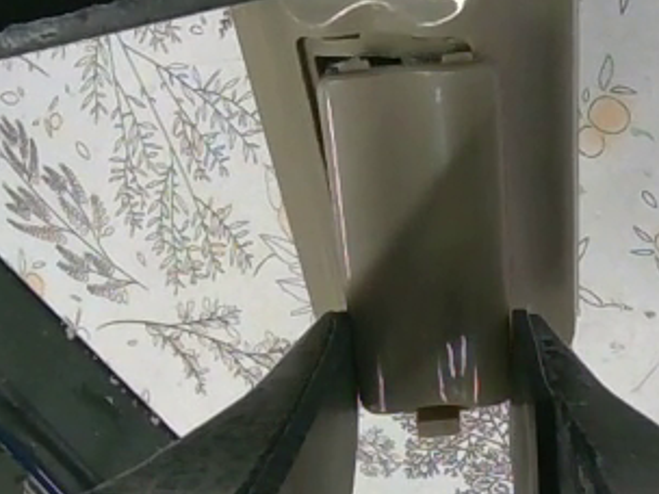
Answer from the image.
Based on this photo, what's the distance between the spot at pixel (369, 341) and the spot at pixel (408, 128)?
[A] 33 mm [B] 18 mm
[A]
How far is the spot at pixel (81, 345) from me, looking through this camera?
[A] 797 mm [B] 384 mm
[B]
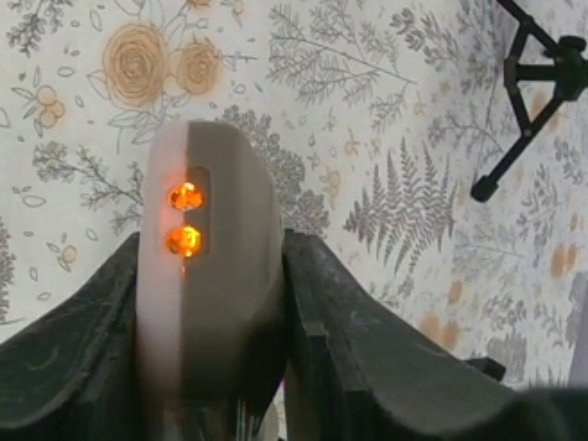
Based on this photo, what's the distance between the spot at pixel (406, 171) and the spot at pixel (144, 239)?
[A] 949 mm [B] 229 mm [C] 466 mm [D] 113 mm
[C]
How far is the spot at pixel (348, 138) from me, looking through this camera?
[A] 287 mm [B] 875 mm [C] 501 mm
[C]
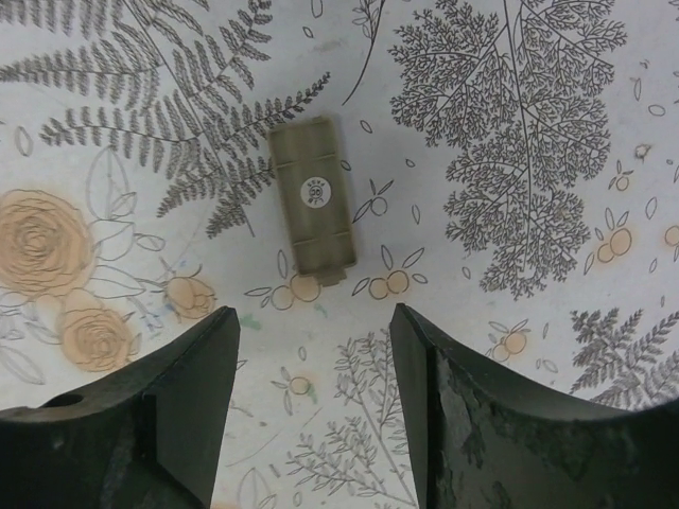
Based on this photo, what's the distance between the spot at pixel (107, 147) and the spot at pixel (311, 397)?
[A] 488 mm [B] 124 mm [C] 62 mm [D] 246 mm
[B]
How far is the spot at pixel (449, 361) from me, looking through this camera?
[A] 51 mm [B] 95 mm
[B]
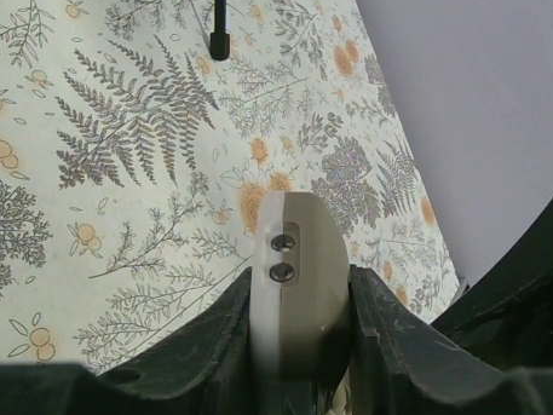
Based on this photo, what's the distance between the spot at pixel (111, 201) and the spot at pixel (543, 3)?
[A] 1833 mm [B] 314 mm [C] 565 mm [D] 1018 mm
[C]
How far is the spot at pixel (68, 411) from me, looking through this camera?
[A] 37 mm [B] 23 mm [C] 15 mm
[A]
